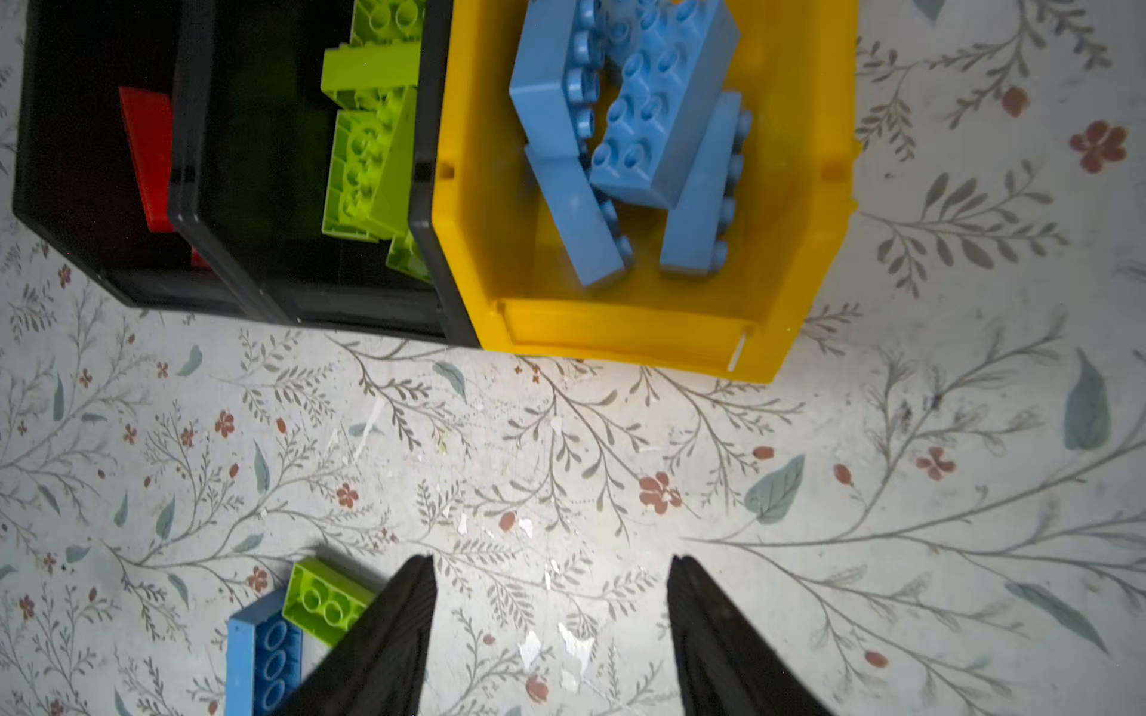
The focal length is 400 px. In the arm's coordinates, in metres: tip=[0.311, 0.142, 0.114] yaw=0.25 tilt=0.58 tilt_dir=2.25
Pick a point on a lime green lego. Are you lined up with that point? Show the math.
Lime green lego: pixel (324, 605)
Spot straight below the gripper: (615, 475)
Error right in the image ≈ -0.164 m
Error up in the image ≈ -0.076 m
Image right, in the arm's axes = (cos(yaw), sin(yaw)) = (cos(0.25), sin(0.25)) = (0.969, 0.247)
Image up, in the arm's axes = (-sin(yaw), cos(yaw)) = (-0.247, 0.969)
Move = error right × image right + error up × image up = -0.164 × (0.969, 0.247) + (-0.076) × (-0.247, 0.969) = (-0.140, -0.114) m
Goal = tip + move = (0.311, 0.142) + (-0.140, -0.114) = (0.171, 0.028) m
Length of the move = √((-0.140)² + (-0.114)²) = 0.181 m
Lined up (within 0.02 m)? 0.181 ≥ 0.02, so no
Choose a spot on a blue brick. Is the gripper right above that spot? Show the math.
Blue brick: pixel (674, 73)
Spot straight below the gripper: (615, 475)
Error right in the image ≈ 0.030 m
Error up in the image ≈ 0.144 m
Image right, in the arm's axes = (cos(yaw), sin(yaw)) = (cos(0.25), sin(0.25)) = (0.969, 0.247)
Image up, in the arm's axes = (-sin(yaw), cos(yaw)) = (-0.247, 0.969)
Move = error right × image right + error up × image up = 0.030 × (0.969, 0.247) + 0.144 × (-0.247, 0.969) = (-0.006, 0.147) m
Goal = tip + move = (0.311, 0.142) + (-0.006, 0.147) = (0.305, 0.289) m
Length of the move = √((-0.006)² + 0.147²) = 0.147 m
Lined up (within 0.02 m)? 0.147 ≥ 0.02, so no
